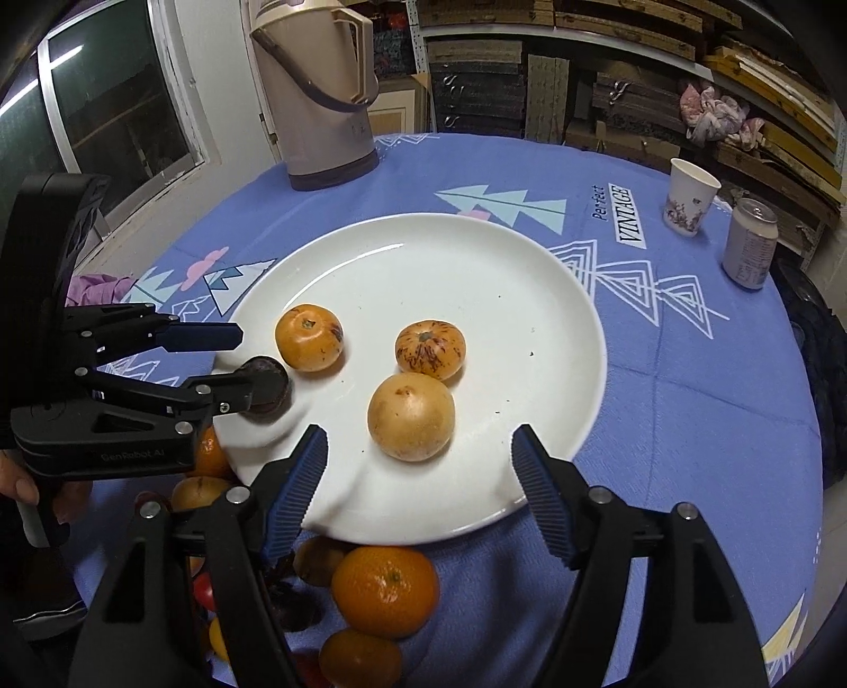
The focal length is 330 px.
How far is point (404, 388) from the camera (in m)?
0.15
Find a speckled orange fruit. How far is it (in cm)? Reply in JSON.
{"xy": [430, 351], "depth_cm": 17.7}
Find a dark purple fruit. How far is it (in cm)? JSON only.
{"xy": [273, 389], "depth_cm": 18.3}
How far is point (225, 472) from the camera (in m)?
0.16
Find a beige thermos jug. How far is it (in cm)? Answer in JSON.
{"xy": [323, 90], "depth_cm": 32.4}
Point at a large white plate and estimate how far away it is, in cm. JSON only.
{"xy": [503, 297], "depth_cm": 23.6}
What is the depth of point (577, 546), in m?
0.06
